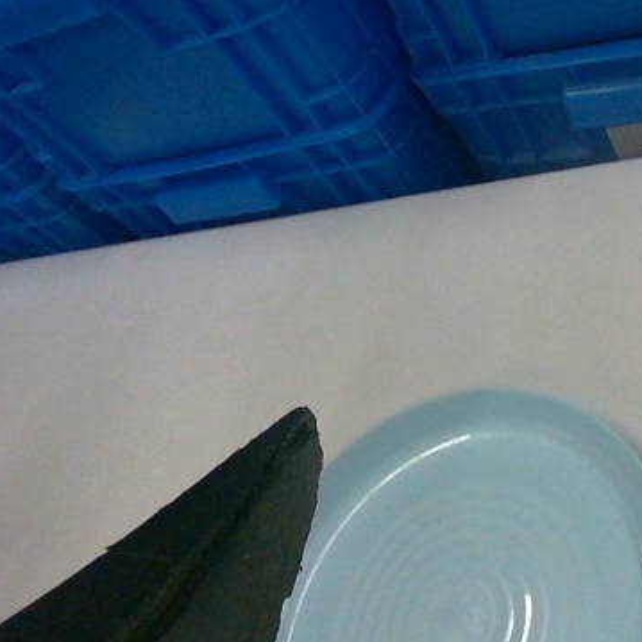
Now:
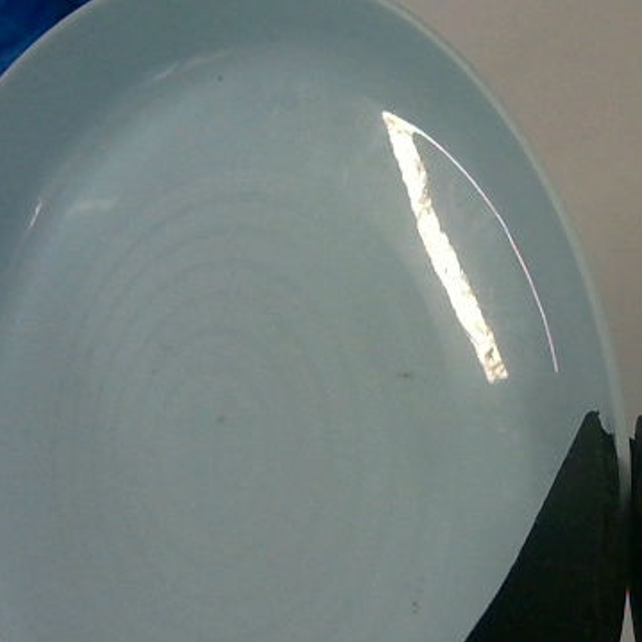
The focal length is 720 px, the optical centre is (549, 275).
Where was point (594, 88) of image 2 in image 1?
out of view
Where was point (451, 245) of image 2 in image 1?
out of view
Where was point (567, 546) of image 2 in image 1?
on the gripper
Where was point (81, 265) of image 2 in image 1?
out of view
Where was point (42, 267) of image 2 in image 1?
out of view
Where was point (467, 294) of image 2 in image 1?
out of view
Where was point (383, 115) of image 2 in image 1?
out of view
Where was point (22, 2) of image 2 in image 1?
[365, 78]
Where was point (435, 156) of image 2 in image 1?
out of view
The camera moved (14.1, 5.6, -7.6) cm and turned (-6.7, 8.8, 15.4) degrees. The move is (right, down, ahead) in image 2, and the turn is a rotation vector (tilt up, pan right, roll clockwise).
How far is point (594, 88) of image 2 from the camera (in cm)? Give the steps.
Same point in image 1: out of view, so can't triangulate
Depth by eye ≈ 34.8 cm
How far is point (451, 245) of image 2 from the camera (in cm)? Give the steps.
Same point in image 1: out of view, so can't triangulate
Depth by eye ≈ 12.3 cm
